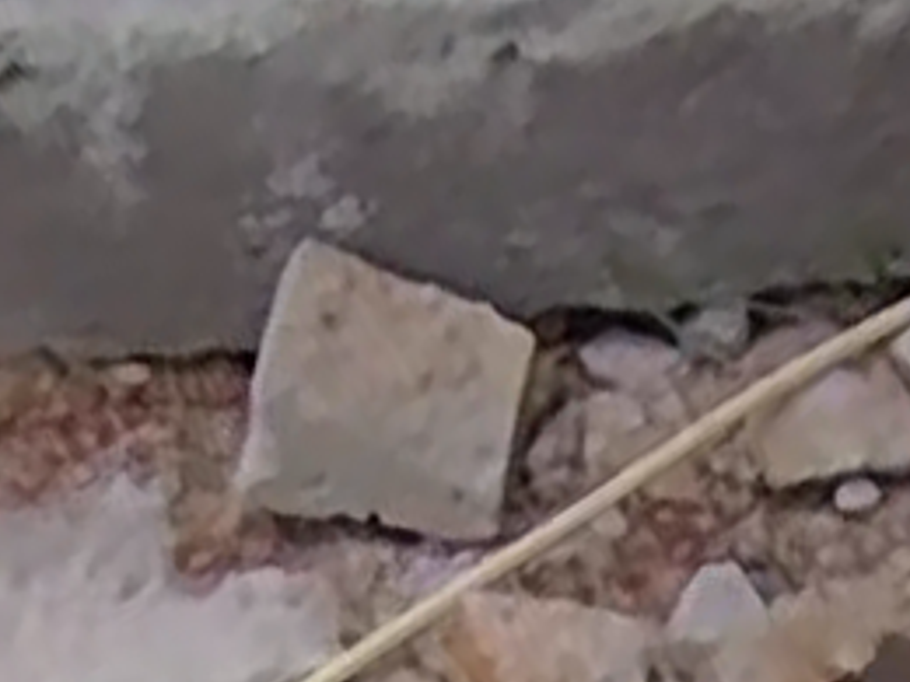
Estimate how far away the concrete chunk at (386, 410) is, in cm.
88.4
